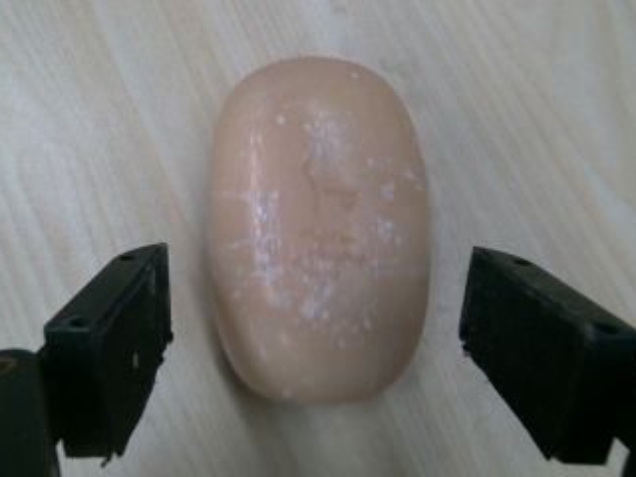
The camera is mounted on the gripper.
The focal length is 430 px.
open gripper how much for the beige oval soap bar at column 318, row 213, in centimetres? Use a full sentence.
The beige oval soap bar at column 318, row 213 has a width of 5.6 centimetres.
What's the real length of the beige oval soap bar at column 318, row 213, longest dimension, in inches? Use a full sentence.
A ruler laid along the beige oval soap bar at column 318, row 213 would read about 3.6 inches.
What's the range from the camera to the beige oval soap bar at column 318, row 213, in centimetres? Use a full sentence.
Seen from the camera, the beige oval soap bar at column 318, row 213 lies at a depth of 10.6 centimetres.
